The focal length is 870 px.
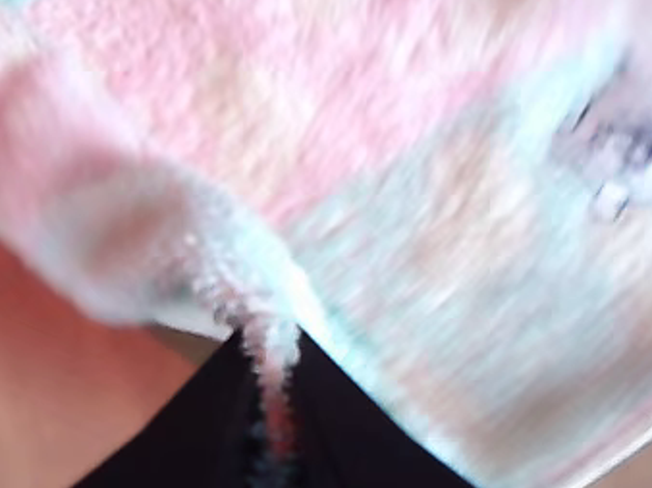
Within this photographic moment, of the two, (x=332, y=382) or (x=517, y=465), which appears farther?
(x=517, y=465)

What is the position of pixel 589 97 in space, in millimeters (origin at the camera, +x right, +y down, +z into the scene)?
(62, -35, 209)

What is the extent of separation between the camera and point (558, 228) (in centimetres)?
20.4

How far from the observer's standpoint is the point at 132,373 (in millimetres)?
195

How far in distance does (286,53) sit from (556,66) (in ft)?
0.210

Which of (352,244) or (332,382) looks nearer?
(332,382)

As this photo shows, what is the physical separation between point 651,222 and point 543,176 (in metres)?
0.026

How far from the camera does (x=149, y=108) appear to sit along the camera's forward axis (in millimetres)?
198

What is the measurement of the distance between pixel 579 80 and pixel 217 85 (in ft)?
0.281

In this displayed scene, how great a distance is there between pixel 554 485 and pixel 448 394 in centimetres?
2.8

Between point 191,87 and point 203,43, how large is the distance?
0.037 ft

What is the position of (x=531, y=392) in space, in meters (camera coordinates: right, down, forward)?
(0.044, 0.032, 0.197)

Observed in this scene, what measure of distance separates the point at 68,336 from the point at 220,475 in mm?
116

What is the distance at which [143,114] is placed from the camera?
198mm

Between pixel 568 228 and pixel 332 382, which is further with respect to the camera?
pixel 568 228

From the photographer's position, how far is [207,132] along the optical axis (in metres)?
0.199

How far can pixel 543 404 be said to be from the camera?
0.197m

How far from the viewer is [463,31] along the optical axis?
0.680ft

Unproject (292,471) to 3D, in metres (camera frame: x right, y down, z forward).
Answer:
(-0.004, 0.028, 0.109)

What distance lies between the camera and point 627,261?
0.204m

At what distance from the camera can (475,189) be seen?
0.665 ft
